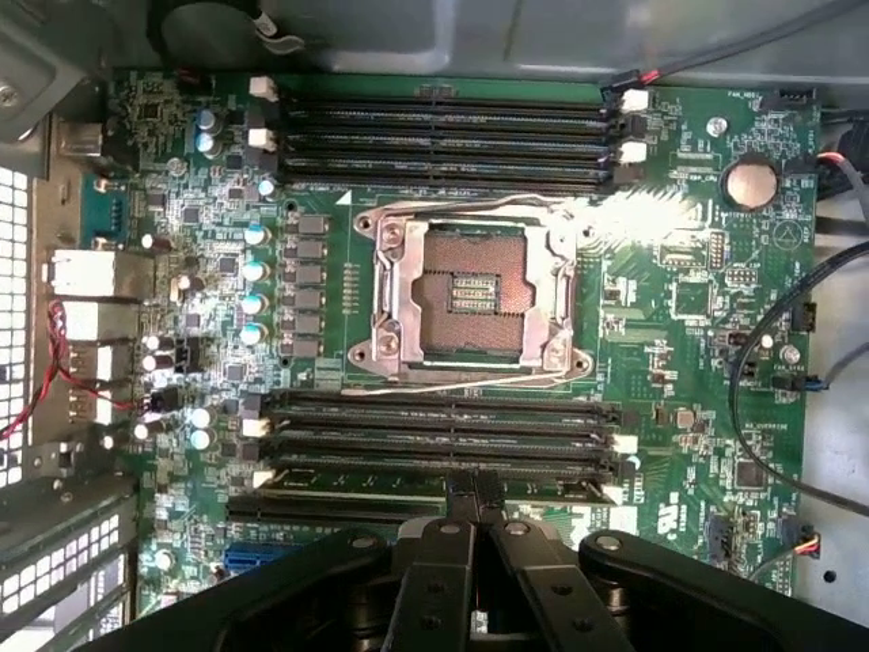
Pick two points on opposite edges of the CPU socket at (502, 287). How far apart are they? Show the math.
Actual size: about 8.3 cm
Endpoints: (373, 295), (574, 284)
Size in the image = sqrt((574 - 373)^2 + (295 - 284)^2) = 201 px
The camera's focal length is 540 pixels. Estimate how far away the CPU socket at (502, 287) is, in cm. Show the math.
Distance = focal length * actual size / size in the image = 540 * 8.3 / 201 = 22.3 cm
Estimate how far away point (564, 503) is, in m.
0.209
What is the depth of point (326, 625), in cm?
9.4
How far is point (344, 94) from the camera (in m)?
0.223
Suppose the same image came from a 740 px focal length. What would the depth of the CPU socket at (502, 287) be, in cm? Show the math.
Distance = focal length * actual size / size in the image = 740 * 8.3 / 201 = 30.6 cm
